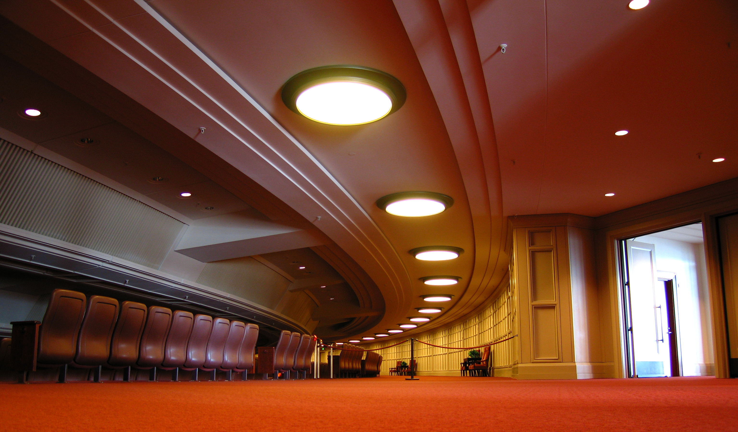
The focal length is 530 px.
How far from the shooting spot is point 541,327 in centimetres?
1093

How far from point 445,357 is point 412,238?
59.6ft

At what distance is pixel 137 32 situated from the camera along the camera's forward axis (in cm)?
530

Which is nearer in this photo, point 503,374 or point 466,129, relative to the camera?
point 466,129

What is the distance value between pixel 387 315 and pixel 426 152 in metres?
17.0

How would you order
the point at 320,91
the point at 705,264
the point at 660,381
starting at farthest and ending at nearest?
1. the point at 705,264
2. the point at 660,381
3. the point at 320,91

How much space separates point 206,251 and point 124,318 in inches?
239

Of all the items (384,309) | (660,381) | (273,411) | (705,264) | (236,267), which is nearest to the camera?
(273,411)

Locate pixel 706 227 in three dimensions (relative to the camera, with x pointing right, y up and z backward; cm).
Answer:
(596, -21, -932)

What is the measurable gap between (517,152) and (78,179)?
803cm

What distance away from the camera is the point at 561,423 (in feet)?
6.91

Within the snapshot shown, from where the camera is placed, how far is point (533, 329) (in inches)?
431

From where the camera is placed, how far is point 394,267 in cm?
1588

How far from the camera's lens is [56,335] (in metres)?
6.13

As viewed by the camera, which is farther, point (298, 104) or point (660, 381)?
point (660, 381)

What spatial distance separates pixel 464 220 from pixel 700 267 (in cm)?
694

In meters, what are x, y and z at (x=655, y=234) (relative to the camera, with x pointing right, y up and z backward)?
(7.24, -0.48, -13.34)

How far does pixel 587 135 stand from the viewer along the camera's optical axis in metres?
7.46

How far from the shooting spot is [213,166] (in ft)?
30.2

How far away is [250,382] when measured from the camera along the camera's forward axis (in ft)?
29.1

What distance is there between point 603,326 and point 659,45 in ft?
23.3

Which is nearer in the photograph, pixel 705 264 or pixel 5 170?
pixel 5 170

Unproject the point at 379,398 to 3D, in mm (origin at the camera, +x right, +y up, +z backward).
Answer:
(75, -1316, -3793)
